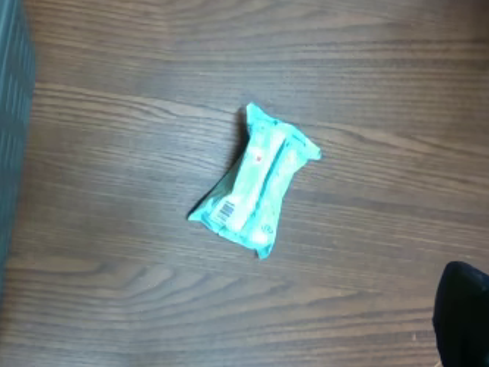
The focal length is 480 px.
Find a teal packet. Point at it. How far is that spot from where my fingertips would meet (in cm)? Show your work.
Where the fingertips would meet: pixel (174, 287), depth ≈ 9.5 cm
Teal packet: pixel (240, 207), depth ≈ 44.2 cm
Ahead = object depth - fingertip depth = 44.2 - 9.5 = 34.7 cm
Right of the fingertips ≈ 5.7 cm
Down from the fingertips ≈ 4.8 cm
Straight-line distance = sqrt(ahead^2 + right^2 + down^2) = sqrt(34.7^2 + 5.7^2 + 4.8^2) = 35.5 cm
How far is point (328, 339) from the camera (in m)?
0.46
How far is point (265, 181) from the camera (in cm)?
44.6
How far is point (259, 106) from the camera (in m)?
0.48
